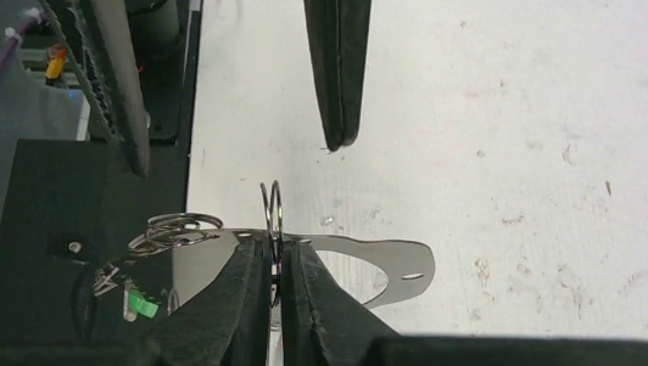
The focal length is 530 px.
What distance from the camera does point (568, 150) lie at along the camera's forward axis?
46.6 cm

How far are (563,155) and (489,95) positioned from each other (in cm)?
8.0

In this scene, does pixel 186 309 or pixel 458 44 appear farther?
pixel 458 44

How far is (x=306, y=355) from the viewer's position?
3.40 inches

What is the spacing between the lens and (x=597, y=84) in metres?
0.50

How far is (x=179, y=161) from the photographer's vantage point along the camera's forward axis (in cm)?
40.8

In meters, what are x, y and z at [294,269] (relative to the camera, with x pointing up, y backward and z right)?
(-0.020, -0.120, -0.007)

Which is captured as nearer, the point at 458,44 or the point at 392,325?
the point at 392,325

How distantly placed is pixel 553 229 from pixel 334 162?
182 mm

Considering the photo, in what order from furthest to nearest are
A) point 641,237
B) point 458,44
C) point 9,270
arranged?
1. point 458,44
2. point 641,237
3. point 9,270

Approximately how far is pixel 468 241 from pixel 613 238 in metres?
0.12

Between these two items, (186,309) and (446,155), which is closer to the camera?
(186,309)

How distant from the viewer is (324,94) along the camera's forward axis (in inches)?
4.64

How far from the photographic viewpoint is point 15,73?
0.42 meters

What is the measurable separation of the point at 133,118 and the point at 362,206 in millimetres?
318

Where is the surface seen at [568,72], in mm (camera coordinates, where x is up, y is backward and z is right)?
(102, -501, 223)

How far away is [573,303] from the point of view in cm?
41.0

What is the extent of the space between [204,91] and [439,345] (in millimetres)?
429

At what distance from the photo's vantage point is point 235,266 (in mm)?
118

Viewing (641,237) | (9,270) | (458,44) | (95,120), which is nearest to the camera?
(9,270)

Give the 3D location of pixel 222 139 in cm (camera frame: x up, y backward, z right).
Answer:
(3.5, -42.4, -8.3)

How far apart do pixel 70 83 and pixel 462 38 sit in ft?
1.15

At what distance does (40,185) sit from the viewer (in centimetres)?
38.2
